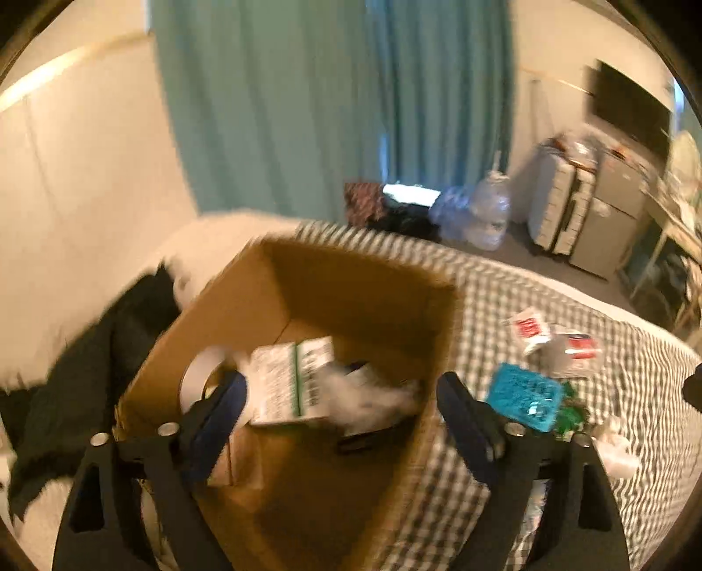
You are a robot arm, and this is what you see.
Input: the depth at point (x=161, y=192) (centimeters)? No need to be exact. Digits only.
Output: 50
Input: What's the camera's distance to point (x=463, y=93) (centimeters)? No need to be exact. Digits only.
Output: 126
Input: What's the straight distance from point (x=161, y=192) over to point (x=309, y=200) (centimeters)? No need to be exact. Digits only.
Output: 71
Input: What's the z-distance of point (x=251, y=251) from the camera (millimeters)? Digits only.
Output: 281
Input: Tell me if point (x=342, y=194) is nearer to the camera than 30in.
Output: No.
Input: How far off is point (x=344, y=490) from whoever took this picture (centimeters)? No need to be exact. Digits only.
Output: 22
